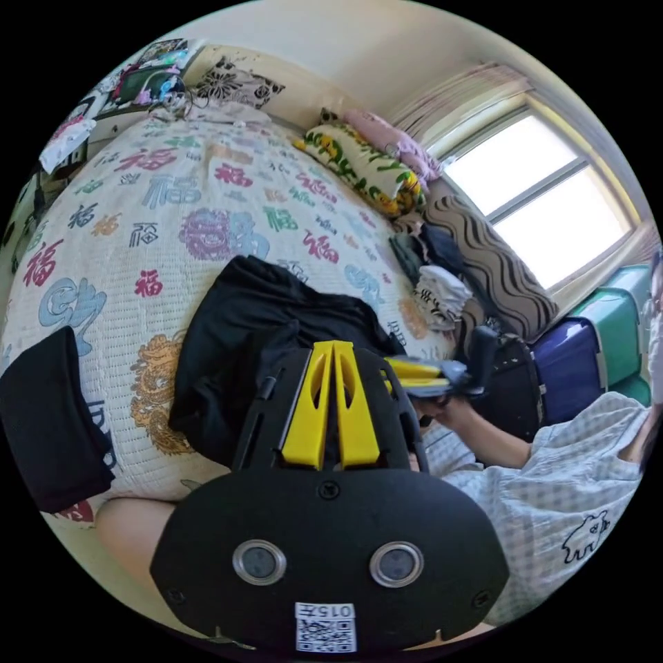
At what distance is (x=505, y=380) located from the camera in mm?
725

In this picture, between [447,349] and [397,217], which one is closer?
[447,349]

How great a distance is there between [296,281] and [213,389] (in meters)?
0.306

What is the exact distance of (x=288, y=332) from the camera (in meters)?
0.293

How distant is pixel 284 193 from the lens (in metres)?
0.620

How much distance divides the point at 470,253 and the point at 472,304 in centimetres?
36.4

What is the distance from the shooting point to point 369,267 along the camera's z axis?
74.9 cm

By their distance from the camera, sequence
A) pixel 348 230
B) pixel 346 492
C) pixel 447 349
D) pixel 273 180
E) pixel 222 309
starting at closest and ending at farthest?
pixel 346 492 → pixel 222 309 → pixel 273 180 → pixel 348 230 → pixel 447 349

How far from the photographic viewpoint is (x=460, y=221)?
109.5 cm

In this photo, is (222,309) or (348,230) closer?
(222,309)

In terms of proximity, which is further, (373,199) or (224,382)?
(373,199)

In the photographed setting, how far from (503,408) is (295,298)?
1073 millimetres

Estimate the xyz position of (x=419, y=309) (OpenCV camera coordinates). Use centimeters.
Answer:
(42.8, -14.6, 92.1)

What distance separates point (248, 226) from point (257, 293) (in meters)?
0.232

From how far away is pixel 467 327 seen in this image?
3.640 feet

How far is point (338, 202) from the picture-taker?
0.889 m

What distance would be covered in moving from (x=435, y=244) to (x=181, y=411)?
1218mm

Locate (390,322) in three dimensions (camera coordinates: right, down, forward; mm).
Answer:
(198, -56, 673)

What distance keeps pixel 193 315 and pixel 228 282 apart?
0.095m

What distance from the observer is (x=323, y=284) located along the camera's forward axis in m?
0.532

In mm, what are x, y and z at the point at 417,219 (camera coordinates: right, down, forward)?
(644, -928, 1267)

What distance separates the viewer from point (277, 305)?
41.0 centimetres

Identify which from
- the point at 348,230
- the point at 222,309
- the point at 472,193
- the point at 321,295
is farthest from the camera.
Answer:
the point at 472,193
